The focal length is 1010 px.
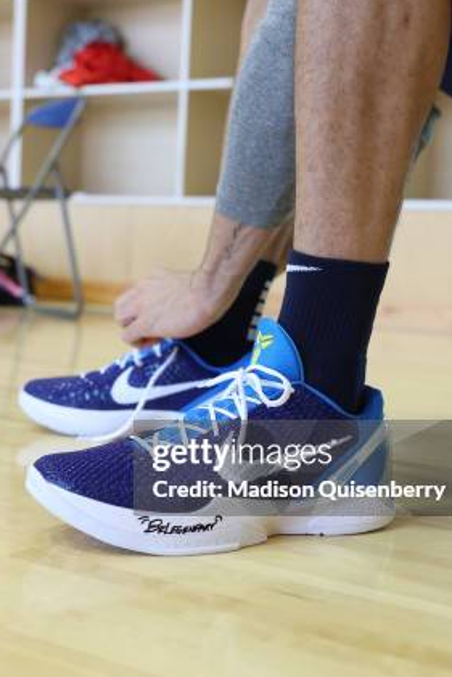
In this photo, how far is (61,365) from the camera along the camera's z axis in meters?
1.88

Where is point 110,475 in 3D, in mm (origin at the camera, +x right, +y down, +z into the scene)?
(-82, 97, 723)

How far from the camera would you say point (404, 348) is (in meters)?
2.55

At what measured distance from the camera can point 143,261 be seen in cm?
377

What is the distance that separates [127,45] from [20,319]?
1793 millimetres

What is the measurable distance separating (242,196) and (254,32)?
0.19 meters

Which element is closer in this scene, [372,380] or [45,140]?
[372,380]

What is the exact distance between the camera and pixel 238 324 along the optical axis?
3.65 feet

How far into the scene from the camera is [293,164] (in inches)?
39.4

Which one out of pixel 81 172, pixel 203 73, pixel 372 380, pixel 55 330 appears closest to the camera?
pixel 372 380

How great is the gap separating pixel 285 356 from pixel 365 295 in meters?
0.07

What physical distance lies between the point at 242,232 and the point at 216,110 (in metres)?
2.89

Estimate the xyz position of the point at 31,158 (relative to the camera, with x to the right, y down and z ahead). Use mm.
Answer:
(-803, -743, 4152)

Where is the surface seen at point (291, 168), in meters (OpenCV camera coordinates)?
(0.07, -0.17, 1.00)

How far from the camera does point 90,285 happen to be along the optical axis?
3.91 metres

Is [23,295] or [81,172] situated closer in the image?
[23,295]

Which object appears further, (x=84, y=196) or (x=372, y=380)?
(x=84, y=196)

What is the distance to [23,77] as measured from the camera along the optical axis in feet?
13.6

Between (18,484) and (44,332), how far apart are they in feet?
5.69

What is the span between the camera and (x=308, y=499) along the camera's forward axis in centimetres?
78

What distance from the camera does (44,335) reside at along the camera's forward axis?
2.53 meters

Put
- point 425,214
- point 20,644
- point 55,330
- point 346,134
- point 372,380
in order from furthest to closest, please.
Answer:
point 425,214, point 55,330, point 372,380, point 346,134, point 20,644

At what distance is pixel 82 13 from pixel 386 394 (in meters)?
3.27
